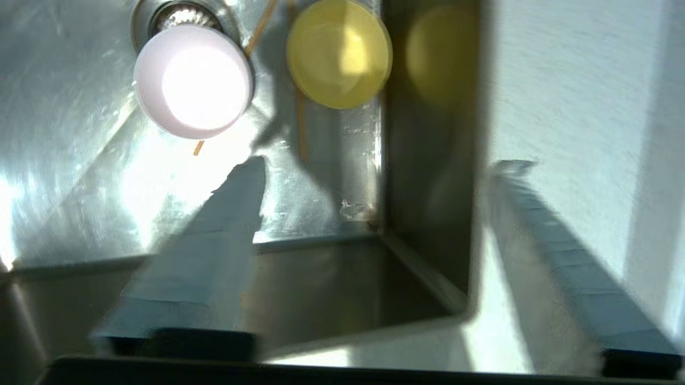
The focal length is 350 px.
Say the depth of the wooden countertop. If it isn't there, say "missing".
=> missing
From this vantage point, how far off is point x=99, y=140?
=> 39.4 centimeters
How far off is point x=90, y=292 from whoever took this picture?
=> 37.0 centimeters
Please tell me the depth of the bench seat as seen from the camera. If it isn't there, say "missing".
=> missing
